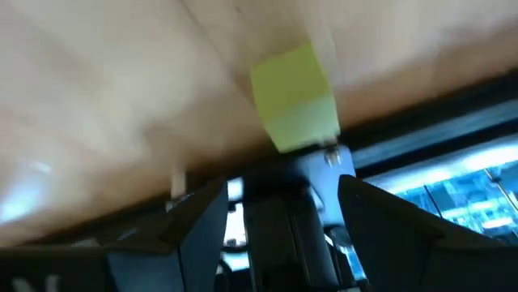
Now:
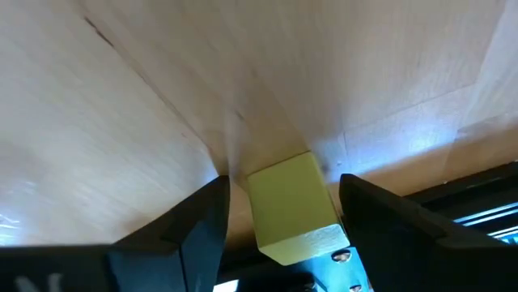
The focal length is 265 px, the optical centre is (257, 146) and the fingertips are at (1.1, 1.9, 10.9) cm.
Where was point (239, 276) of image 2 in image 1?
[243, 174]
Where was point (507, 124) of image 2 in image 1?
[489, 27]
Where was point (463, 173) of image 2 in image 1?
[451, 85]
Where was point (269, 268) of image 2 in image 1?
[267, 171]
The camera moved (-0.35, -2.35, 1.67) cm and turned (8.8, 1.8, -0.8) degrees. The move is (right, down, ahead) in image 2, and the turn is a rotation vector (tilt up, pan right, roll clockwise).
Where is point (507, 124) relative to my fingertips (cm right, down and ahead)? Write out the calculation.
In image 1: (489, 27)
Lens distortion: small
Corrected for the turn = (489, 27) rotated by (-8.8, -1.8, 0.8) degrees = (464, 78)
Disparity in y = 78 - 124 = -46 px
Pixels from centre = 78 - 146 = -68 px
Depth = (focal length · move down - pixels from centre · move ahead) / disparity = (265 · (-2.35) - (-68) · 1.67) / (-46) = (-622.75 - (-113.56)) / (-46) = -509.19 / (-46) = 11.1 cm
Right of the camera = (x - centre x) · depth / focal length = (507 - 257) · 11.1 / 265 = 10.5 cm
Down from the camera = (y - centre y) · depth / focal length = (124 - 146) · 11.1 / 265 = -0.9 cm
Offset = (right, down, depth) - fingertips = (10.5, -0.9, 11.1) - (1.1, 1.9, 10.9) = (9.4, -2.8, 0.2) cm
Between the fingers? no
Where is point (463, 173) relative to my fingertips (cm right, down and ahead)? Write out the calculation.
In image 1: (451, 85)
Lens distortion: small
Corrected for the turn = (451, 85) rotated by (-8.8, -1.8, 0.8) degrees = (435, 130)
Disparity in y = 130 - 173 = -43 px
Pixels from centre = 130 - 146 = -16 px
Depth = (focal length · move down - pixels from centre · move ahead) / disparity = (265 · (-2.35) - (-16) · 1.67) / (-43) = (-622.75 - (-26.72)) / (-43) = -596.03 / (-43) = 13.9 cm
Right of the camera ≈ 11.0 cm
Down from the camera ≈ 1.5 cm
Offset = (right, down, depth) - fingertips = (11.0, 1.5, 13.9) - (1.1, 1.9, 10.9) = (9.9, -0.4, 3.0) cm
Between the fingers? no
